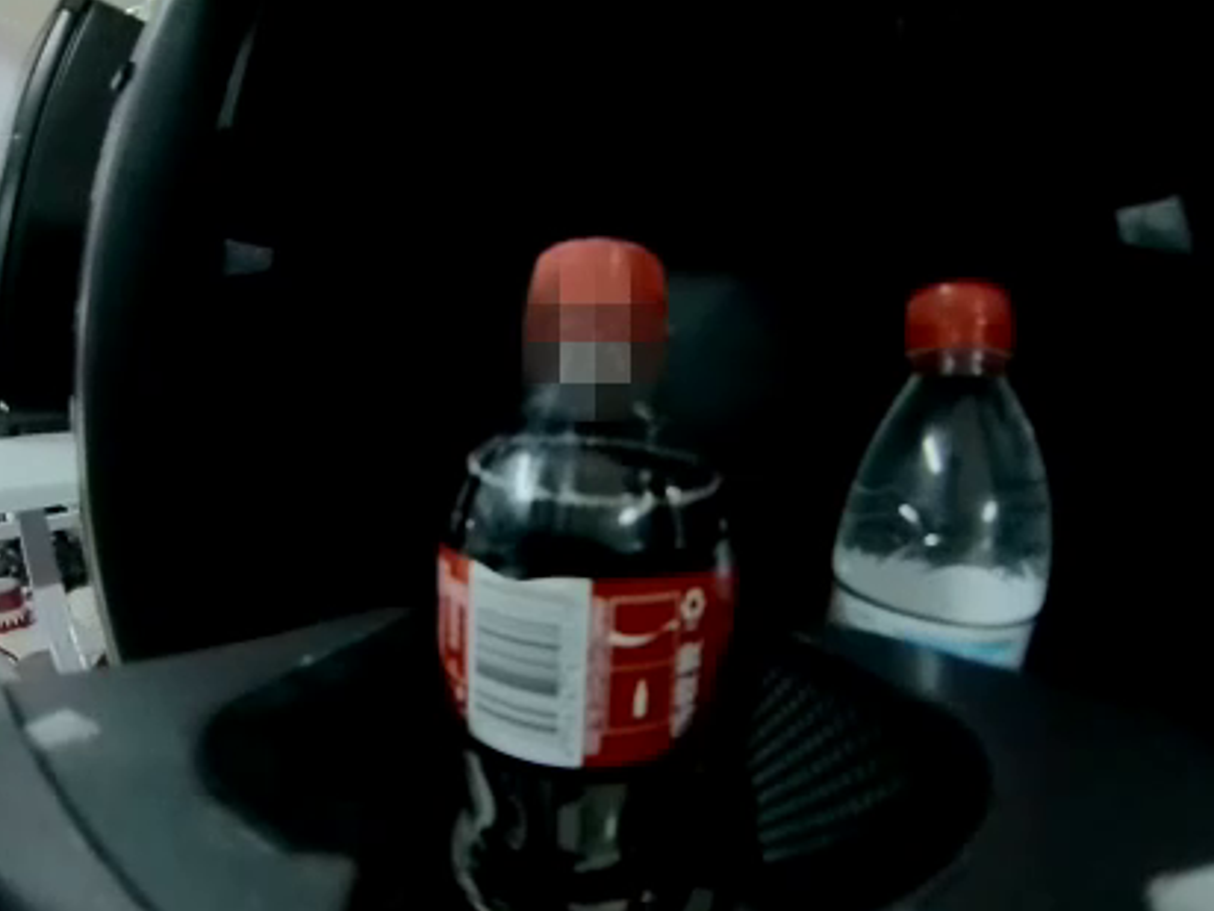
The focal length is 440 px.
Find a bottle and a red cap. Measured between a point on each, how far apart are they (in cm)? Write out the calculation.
Bottle: at (584, 561), depth ≈ 6.5 cm
Red cap: at (590, 290), depth ≈ 8.4 cm
Gap in the image plane ≈ 4.6 cm
Depth gap = 8.4 − 6.5 = 1.9 cm
Straight-line distance = √(gap in the image plane² + depth gap²) = √(4.6² + 1.9²) = 5.0 cm
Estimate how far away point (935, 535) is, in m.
0.09
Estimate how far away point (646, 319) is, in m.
0.09
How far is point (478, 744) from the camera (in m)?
0.07
